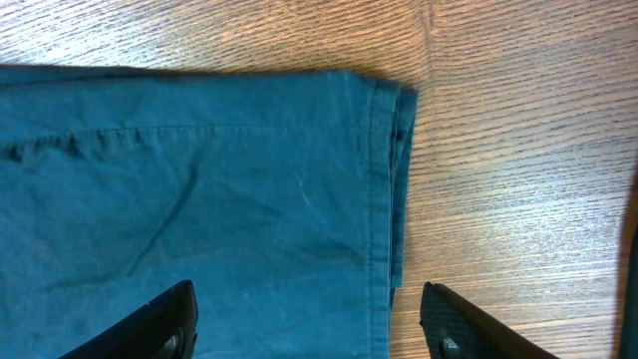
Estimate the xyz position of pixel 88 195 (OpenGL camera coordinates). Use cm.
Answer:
(-13.6, -1.0, -19.1)

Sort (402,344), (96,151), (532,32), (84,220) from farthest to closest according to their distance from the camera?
1. (402,344)
2. (84,220)
3. (96,151)
4. (532,32)

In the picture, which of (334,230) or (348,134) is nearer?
(348,134)

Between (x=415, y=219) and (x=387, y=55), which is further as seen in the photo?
(x=415, y=219)

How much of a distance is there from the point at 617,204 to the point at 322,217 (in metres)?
0.16

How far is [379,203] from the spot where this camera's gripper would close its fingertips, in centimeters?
9.3

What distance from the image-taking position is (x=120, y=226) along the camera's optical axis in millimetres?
198

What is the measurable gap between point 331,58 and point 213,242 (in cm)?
12.7

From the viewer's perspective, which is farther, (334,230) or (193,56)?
(334,230)

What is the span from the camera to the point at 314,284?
0.20 meters

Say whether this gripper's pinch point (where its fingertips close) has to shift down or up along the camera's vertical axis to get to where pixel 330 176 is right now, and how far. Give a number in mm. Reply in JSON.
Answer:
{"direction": "up", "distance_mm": 36}

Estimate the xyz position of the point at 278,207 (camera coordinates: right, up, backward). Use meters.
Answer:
(-0.021, -0.017, -0.185)

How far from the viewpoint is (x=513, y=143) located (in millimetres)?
161

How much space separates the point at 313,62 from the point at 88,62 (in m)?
0.11

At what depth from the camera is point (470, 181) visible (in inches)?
6.75

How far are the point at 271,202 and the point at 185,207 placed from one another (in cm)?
5.1

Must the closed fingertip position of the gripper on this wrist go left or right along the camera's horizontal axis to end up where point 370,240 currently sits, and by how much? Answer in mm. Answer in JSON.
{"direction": "right", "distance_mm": 32}

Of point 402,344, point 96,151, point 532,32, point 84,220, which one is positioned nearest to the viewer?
point 532,32

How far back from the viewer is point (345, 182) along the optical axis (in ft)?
0.57

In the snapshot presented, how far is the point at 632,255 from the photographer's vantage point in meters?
0.18

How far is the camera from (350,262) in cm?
19.6

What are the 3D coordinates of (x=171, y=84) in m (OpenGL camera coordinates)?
(-0.072, 0.047, -0.161)

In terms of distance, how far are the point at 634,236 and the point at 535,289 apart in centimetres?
5.8

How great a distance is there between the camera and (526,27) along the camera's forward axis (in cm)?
13.9

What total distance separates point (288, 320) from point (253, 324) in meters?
0.03

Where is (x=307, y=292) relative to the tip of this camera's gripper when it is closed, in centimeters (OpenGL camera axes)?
(-0.5, -3.9, -11.4)

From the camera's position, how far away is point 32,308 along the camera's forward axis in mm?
227
